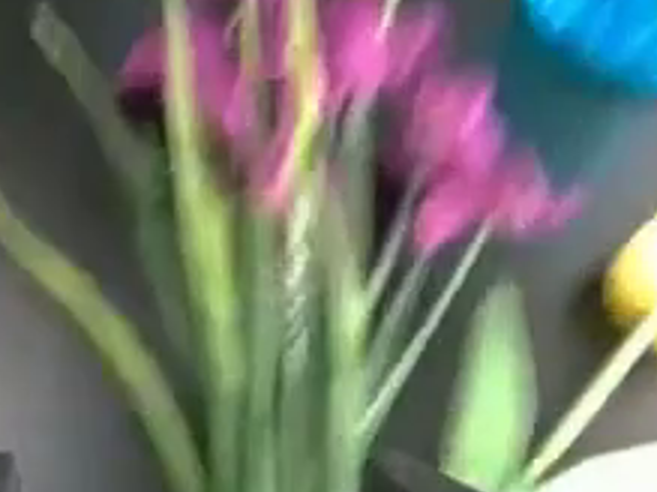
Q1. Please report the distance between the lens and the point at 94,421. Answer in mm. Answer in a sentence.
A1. The point at 94,421 appears at a camera distance of 212 mm.

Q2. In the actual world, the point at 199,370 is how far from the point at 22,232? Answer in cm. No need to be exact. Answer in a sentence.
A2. Measured point to point, the point at 199,370 and the point at 22,232 are 5 cm apart.

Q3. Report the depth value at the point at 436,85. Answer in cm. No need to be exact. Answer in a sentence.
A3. The point at 436,85 is at a depth of 29 cm.

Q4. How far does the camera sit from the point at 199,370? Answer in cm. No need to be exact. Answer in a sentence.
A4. The distance between the lens and the point at 199,370 is 23 cm.

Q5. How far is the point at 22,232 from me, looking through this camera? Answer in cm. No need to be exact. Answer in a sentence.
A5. The point at 22,232 sits 23 cm from the camera.

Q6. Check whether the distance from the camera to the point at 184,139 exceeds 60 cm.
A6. no

